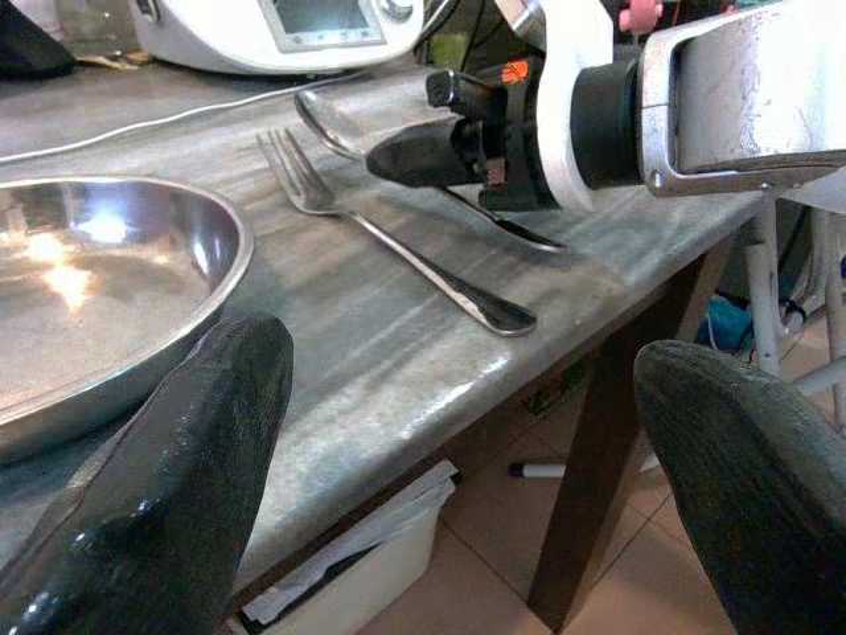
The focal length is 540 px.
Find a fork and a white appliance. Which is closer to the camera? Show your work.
Fork: at (509, 320), depth ≈ 21.1 cm
White appliance: at (228, 36), depth ≈ 46.4 cm
Comparison: 21.1 < 46.4
Answer: fork
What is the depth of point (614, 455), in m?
0.561
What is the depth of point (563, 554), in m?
0.716
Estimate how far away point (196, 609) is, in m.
0.065
